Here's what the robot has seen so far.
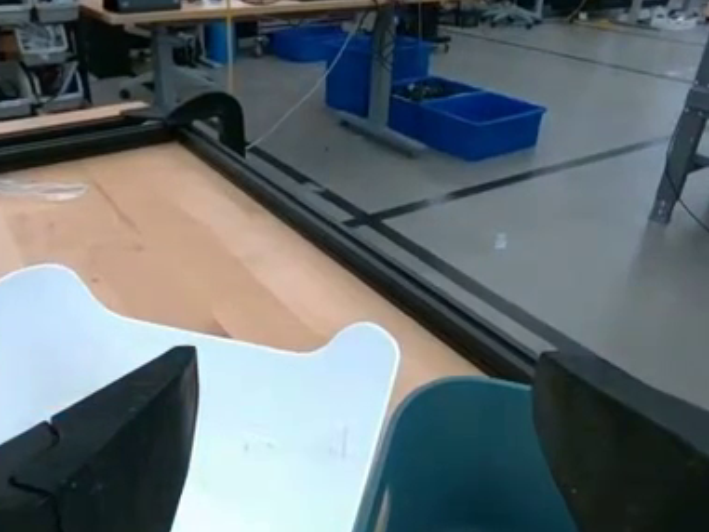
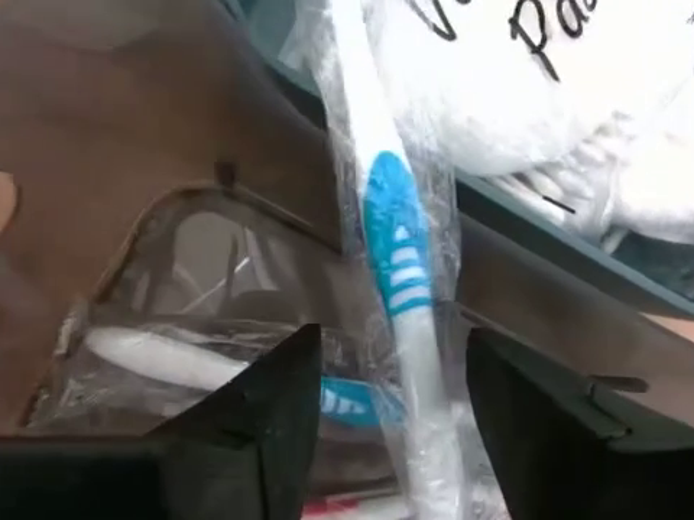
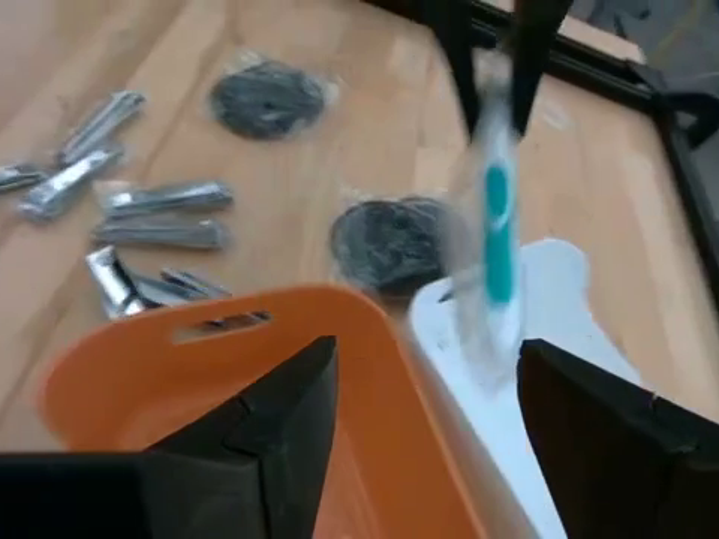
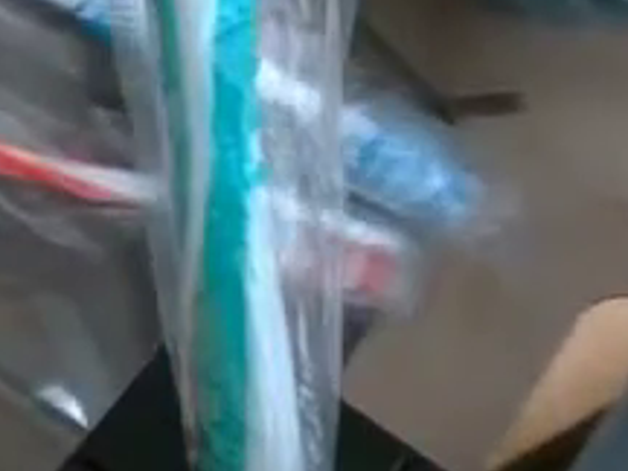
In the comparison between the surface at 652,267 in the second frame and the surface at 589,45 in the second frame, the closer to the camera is the surface at 589,45 in the second frame.
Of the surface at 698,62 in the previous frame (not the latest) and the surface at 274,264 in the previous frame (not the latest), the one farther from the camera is the surface at 698,62 in the previous frame (not the latest).
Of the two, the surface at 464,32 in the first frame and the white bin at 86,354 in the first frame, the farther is the surface at 464,32 in the first frame.
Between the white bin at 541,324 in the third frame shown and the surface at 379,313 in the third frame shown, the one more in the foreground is the surface at 379,313 in the third frame shown.
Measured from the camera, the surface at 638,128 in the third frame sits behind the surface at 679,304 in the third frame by 15 centimeters.
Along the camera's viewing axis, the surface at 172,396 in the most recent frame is 9 centimeters out.
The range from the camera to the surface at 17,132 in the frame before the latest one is 32 centimeters.
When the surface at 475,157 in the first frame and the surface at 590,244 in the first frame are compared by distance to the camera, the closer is the surface at 590,244 in the first frame.
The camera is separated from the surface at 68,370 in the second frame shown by 14 centimeters.
